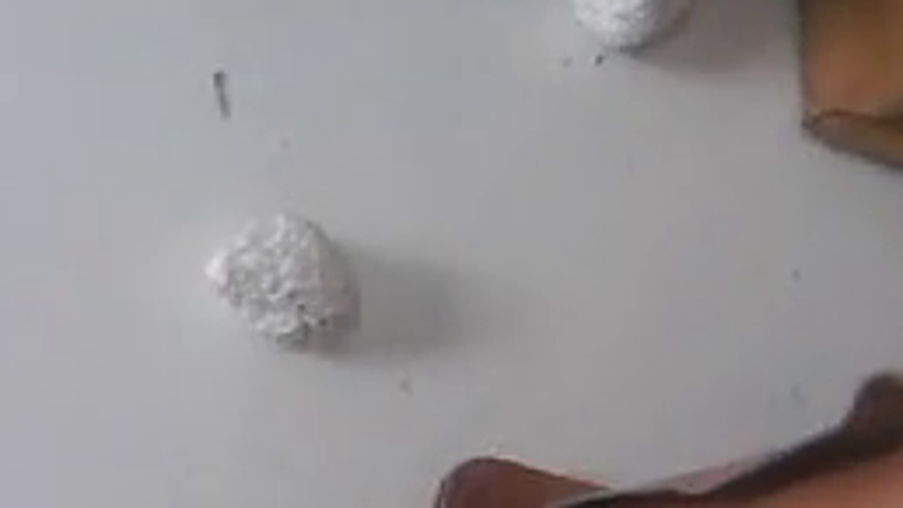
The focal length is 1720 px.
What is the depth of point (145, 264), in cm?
24.6
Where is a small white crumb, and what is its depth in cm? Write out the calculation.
Position in the image: (281, 275)
Opposite edges: (239, 232), (341, 334)
Apparent size = √((341 - 239)² + (334 - 232)²) = 144 px
Actual size ≈ 2.1 cm
Distance = focal length × actual size / apparent size = 1720 × 2.1 / 144 = 25.1 cm
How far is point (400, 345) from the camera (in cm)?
25.2
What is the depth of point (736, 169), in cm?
27.4
